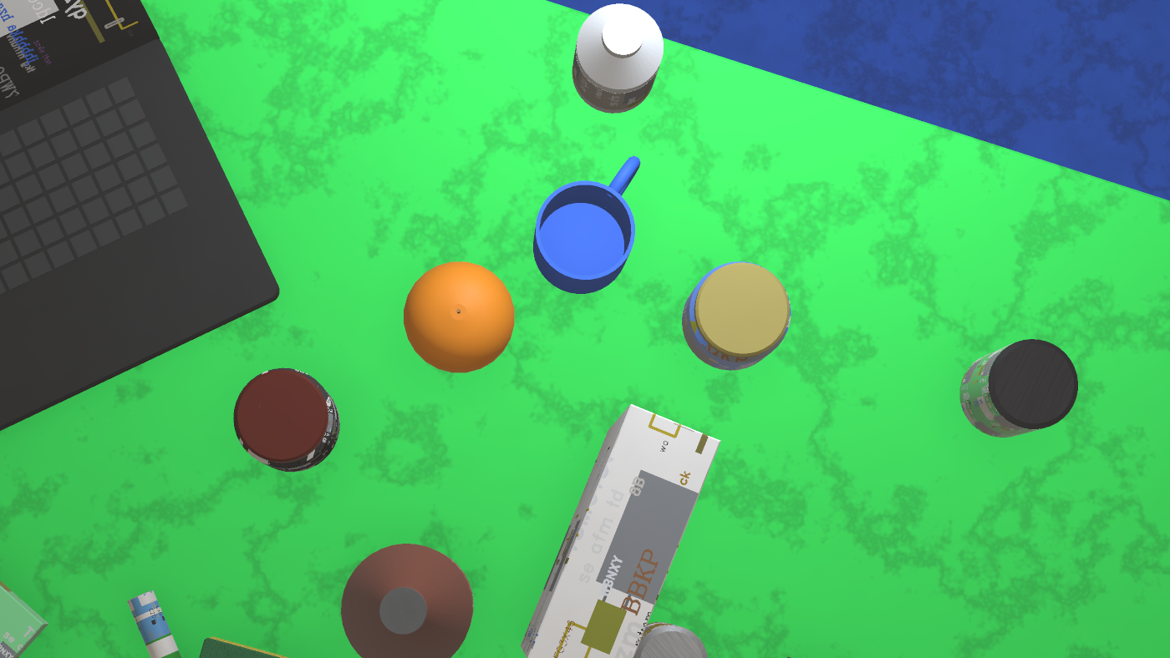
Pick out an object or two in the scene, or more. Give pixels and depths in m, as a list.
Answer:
- bottle [407,604]: 1.658 m

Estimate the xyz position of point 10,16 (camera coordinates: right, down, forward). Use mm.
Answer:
(-423, -230, 1902)

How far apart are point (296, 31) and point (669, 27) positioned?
0.953 meters

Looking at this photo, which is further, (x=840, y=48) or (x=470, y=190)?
(x=840, y=48)

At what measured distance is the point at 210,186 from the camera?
1.979m

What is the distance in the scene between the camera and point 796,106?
2.014 m

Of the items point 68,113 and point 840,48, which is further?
point 840,48

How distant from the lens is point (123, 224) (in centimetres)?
197.2

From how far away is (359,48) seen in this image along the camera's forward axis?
2.005 m

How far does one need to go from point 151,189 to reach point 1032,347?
674 millimetres

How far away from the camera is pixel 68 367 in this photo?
196.1cm

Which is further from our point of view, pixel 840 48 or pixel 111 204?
pixel 840 48

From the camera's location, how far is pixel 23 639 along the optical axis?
6.323 feet

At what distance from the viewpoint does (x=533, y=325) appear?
6.530 ft

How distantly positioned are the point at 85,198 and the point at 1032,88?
4.253 feet

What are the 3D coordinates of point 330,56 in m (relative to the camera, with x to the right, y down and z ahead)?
(-0.197, -0.212, 2.004)

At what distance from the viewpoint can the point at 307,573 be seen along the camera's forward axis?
1.966 meters

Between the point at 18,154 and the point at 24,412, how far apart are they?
19.8cm
